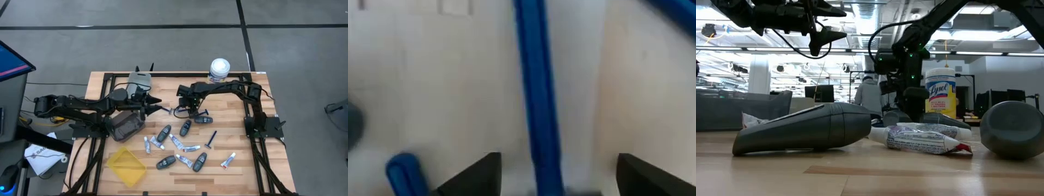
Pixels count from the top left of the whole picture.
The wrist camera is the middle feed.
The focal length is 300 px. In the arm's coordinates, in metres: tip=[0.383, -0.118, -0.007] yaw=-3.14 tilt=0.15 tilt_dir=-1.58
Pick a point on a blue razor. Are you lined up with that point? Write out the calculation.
Blue razor: at (540, 122)
Going straight down, the gripper lands at: (560, 164)
Offset right in the image ≈ -0.007 m
Offset up in the image ≈ 0.016 m
Image right, in the arm's axes = (cos(yaw), sin(yaw)) = (cos(-3.14), sin(-3.14)) = (-1.000, -0.002)
Image up, in the arm's axes = (-sin(yaw), cos(yaw)) = (0.002, -1.000)
Move = offset right × image right + offset up × image up = -0.007 × (-1.000, -0.002) + 0.016 × (0.002, -1.000) = (0.007, -0.016) m
New position = tip + move = (0.383, -0.118) + (0.007, -0.016) = (0.390, -0.134) m
Length of the move = √(0.007² + (-0.016)²) = 0.017 m
Lined up (within 0.02 m)? 0.017 < 0.02, so yes
